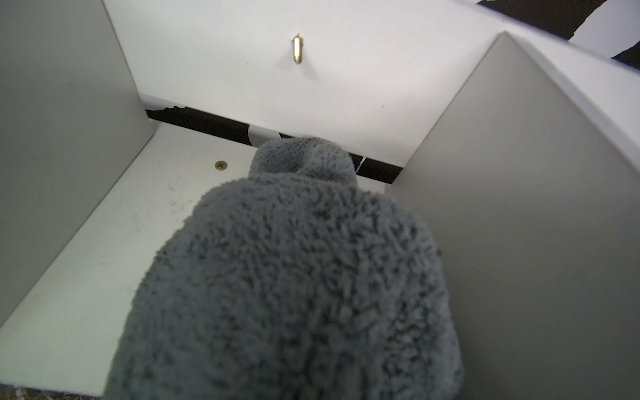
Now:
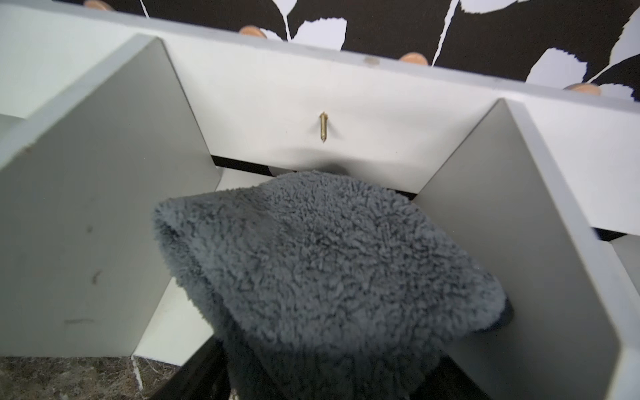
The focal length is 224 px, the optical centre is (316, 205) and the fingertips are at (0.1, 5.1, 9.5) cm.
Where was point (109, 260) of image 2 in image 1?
out of view
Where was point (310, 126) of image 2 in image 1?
[278, 56]
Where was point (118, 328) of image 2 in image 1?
out of view
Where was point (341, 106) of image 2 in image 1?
[321, 24]
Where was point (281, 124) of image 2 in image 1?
[241, 46]
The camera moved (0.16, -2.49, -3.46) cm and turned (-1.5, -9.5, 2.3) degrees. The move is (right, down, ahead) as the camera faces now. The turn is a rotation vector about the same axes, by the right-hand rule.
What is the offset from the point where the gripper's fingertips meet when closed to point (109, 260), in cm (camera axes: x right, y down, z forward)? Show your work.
Match in image 1: out of view, so can't triangulate
Estimated depth ~ 11.1 cm
Right of the camera ~ -10.3 cm
Down from the camera ~ 2.5 cm
Offset = (right, down, depth) - fingertips = (-10.3, 2.5, 11.1) - (0.1, 5.1, 9.5) = (-10.4, -2.6, 1.6) cm
Between the fingers? no
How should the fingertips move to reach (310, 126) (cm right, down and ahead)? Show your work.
Match in image 1: (278, 56)
Lens distortion: small
Corrected for the turn = (278, 56) rotated by (1.5, 9.5, -2.3) degrees = (309, 51)
Disparity in y = 51 - 126 = -75 px
Pixels from centre = 51 - 205 = -154 px
Depth = (focal length * move down - pixels from centre * move ahead) / disparity = (224 * (-2.49) - (-154) * (-3.46)) / (-75) = (-557.76 - 532.84) / (-75) = -1090.6 / (-75) = 14.5 cm
Right of the camera ~ -0.4 cm
Down from the camera ~ -4.8 cm
Offset = (right, down, depth) - fingertips = (-0.4, -4.8, 14.5) - (0.1, 5.1, 9.5) = (-0.5, -9.9, 5.0) cm
Between the fingers? no
